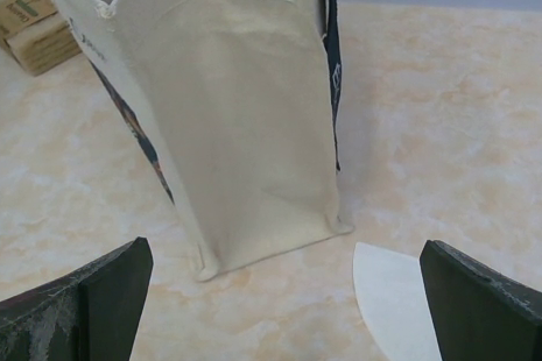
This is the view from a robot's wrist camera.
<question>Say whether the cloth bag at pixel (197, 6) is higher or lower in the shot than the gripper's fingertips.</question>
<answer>higher</answer>
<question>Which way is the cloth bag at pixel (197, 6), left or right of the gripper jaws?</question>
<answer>left</answer>
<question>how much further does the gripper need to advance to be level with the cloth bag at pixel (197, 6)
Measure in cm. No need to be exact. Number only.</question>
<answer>16</answer>
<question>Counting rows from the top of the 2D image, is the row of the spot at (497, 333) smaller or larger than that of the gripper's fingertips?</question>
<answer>larger</answer>
